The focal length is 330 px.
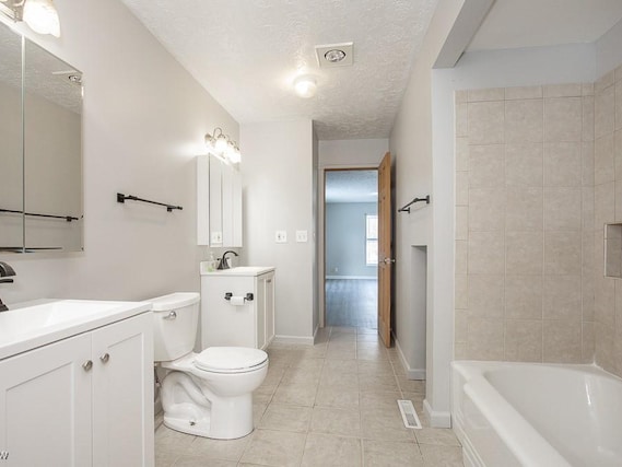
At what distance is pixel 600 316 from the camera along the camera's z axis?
1.81 metres

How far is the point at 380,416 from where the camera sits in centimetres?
207

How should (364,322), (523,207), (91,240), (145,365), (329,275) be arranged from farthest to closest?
(329,275)
(364,322)
(523,207)
(91,240)
(145,365)

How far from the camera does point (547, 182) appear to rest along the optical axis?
74.1 inches

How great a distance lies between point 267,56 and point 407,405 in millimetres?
2537

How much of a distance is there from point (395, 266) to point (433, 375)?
1.68 metres

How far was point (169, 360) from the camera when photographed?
1.79m

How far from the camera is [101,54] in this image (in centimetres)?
157

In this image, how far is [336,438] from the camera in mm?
1830

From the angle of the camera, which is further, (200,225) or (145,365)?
(200,225)

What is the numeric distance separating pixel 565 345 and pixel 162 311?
219cm

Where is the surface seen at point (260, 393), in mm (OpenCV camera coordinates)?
(-360, 1135, 2330)

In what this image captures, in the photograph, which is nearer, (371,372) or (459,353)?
(459,353)

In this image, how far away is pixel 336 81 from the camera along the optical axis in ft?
8.69

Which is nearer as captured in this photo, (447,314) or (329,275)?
(447,314)

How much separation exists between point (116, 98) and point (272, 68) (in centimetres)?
117

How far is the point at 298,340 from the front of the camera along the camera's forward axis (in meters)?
3.48

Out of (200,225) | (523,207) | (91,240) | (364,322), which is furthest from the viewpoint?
(364,322)

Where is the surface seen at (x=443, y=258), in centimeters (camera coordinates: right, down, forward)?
(76, 15, 194)

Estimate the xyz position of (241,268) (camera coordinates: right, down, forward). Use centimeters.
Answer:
(-65, 33, 304)

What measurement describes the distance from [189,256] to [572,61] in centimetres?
266

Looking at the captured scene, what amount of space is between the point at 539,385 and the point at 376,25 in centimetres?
214

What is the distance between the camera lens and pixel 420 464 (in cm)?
163
